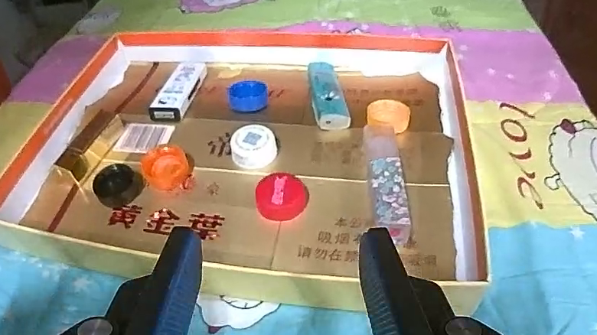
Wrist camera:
Query: Sharing only one half of the picture, right or left, which half would mostly leave out the orange cap @ [167, 165]?
Result: right
Query: If a card slides sideways across the lens and the red cap @ [282, 196] is still visible after the orange cap @ [167, 165] is hidden, which side did the card come from, right or left?
Result: left
